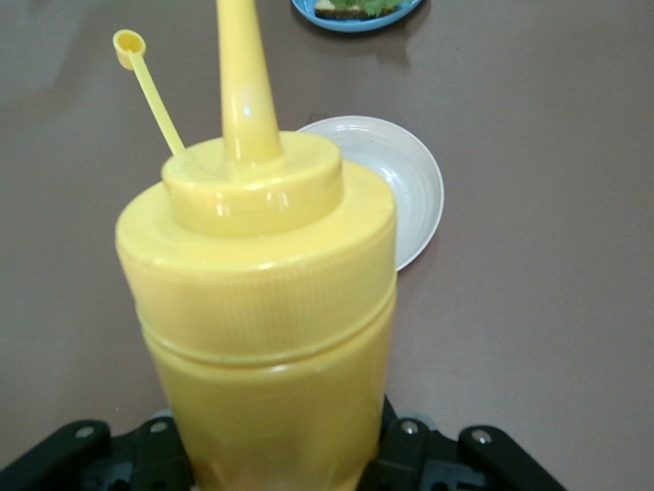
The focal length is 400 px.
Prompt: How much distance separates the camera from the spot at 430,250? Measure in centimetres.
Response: 39 centimetres

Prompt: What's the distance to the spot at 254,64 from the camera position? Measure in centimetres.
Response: 7 centimetres

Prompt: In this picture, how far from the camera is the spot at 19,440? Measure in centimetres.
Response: 37 centimetres

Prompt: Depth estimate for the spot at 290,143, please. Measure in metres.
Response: 0.08 metres

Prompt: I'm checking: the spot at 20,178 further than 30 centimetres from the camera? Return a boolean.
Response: true

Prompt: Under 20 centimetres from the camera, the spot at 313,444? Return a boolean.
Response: true

